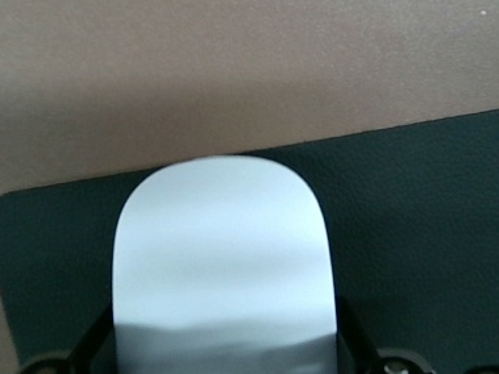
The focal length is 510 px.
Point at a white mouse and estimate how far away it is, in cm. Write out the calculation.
Location: (221, 264)
Opposite edges: (112, 295), (335, 295)
Size in pixels = 335 - 112 = 223 px
Real size ≈ 6.3 cm
Depth = focal length * real size / size in pixels = 510 * 6.3 / 223 = 14.4 cm
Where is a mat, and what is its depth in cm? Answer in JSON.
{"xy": [472, 237], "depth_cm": 15.8}
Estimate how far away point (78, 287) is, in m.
0.16
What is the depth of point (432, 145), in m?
0.15
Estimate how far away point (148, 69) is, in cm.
14.7
